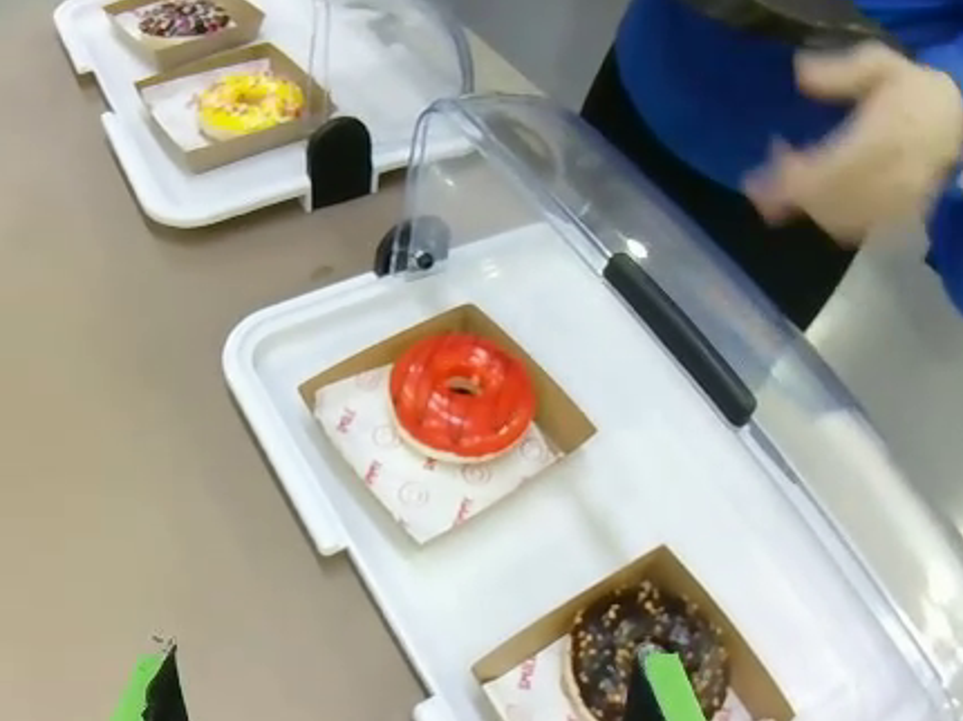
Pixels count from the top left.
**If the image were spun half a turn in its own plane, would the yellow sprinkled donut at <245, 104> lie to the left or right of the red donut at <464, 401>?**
Right.

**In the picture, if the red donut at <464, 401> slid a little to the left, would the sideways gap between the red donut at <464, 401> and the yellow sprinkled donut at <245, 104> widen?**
No.

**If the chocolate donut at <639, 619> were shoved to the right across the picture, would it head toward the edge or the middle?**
The edge.

